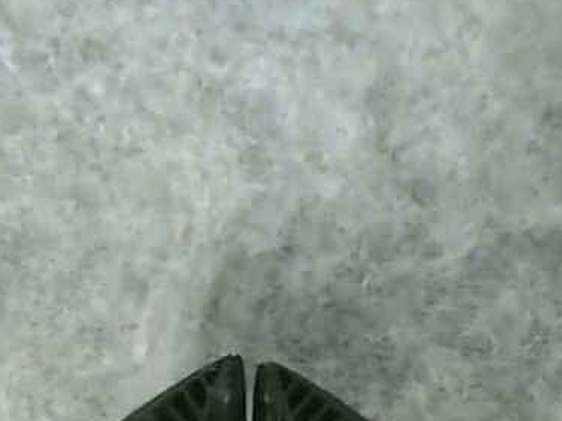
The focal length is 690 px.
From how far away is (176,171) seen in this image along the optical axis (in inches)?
5.15

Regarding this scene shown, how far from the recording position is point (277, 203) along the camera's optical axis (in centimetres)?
13.1

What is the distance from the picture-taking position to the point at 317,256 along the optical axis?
0.431ft

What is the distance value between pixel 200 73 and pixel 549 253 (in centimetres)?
7.5

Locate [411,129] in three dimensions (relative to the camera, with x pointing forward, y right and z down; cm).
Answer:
(13.2, 2.5, -1.5)

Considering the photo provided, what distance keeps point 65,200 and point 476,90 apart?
8.0 centimetres

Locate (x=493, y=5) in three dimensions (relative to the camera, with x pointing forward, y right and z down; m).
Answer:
(0.132, 0.039, -0.038)

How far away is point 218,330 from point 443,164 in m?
0.053

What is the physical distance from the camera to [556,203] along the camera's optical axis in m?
0.132

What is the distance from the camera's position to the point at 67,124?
5.13 inches

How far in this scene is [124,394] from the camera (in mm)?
131

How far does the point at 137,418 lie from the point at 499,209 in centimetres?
7.7

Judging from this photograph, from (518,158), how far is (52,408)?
102 mm

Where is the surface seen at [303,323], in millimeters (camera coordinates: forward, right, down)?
(132, 4, 22)

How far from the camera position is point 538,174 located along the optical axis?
13.2 cm

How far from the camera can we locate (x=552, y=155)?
13.2cm

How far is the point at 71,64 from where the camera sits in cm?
13.0

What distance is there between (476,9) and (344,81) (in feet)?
0.091
